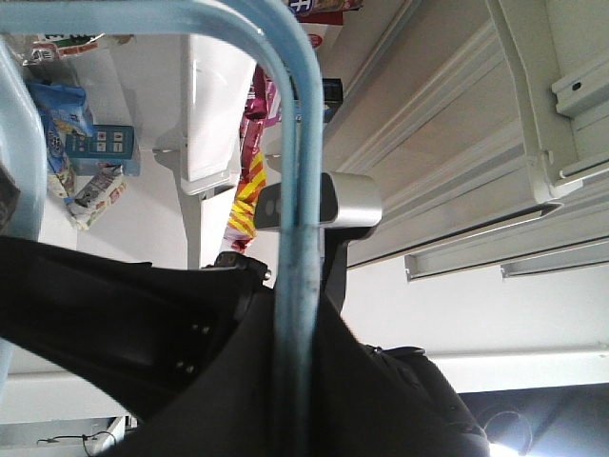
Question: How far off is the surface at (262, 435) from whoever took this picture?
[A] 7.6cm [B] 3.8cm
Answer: A

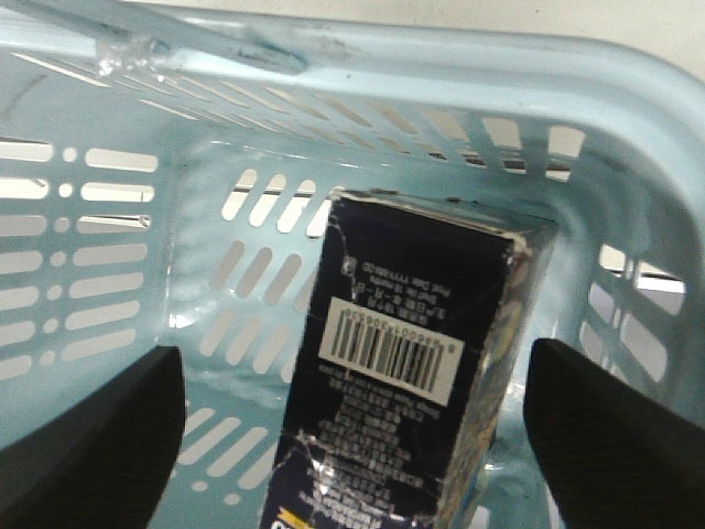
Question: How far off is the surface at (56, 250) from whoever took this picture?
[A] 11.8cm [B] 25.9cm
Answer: B

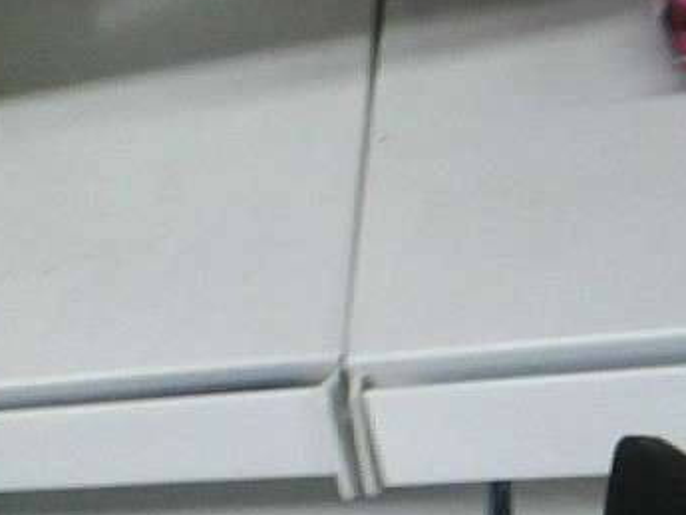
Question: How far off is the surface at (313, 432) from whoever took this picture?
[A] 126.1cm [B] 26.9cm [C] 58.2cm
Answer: B

